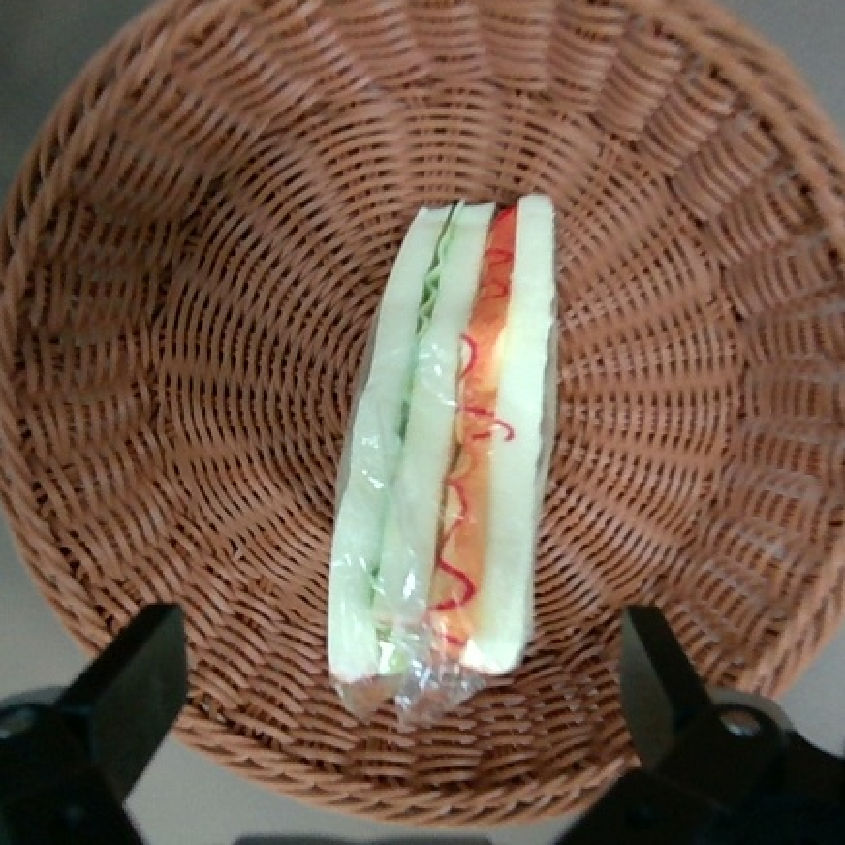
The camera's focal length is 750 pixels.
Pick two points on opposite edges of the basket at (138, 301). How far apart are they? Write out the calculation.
True span: about 29.4 cm
Edge pixels: (43, 592), (834, 133)
Span in pixels = sqrt((834 - 43)^2 + (592 - 133)^2) = 915 px
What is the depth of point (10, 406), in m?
0.246
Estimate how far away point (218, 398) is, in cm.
28.2
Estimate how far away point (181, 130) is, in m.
0.241
